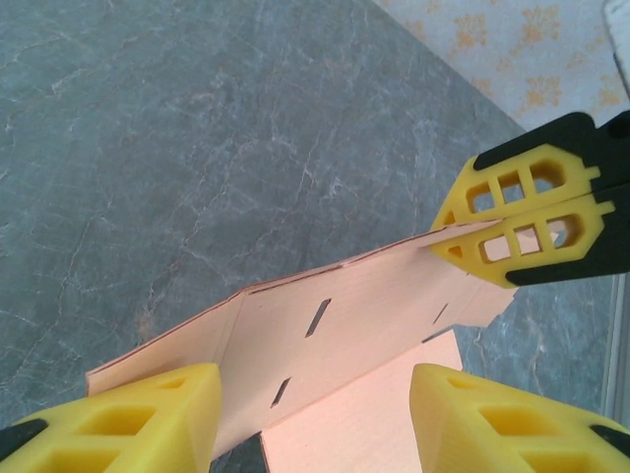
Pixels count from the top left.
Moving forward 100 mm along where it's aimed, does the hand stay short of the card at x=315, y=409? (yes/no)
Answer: no
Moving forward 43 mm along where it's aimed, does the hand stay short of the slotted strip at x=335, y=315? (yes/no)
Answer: yes
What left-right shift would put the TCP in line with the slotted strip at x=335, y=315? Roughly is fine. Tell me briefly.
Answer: About 8 mm to the right, I think.
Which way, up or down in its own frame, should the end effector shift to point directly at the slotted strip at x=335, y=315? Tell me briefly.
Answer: Shift down.
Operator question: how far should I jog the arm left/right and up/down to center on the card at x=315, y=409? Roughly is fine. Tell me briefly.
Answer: It needs 0 mm to the right and 99 mm down.
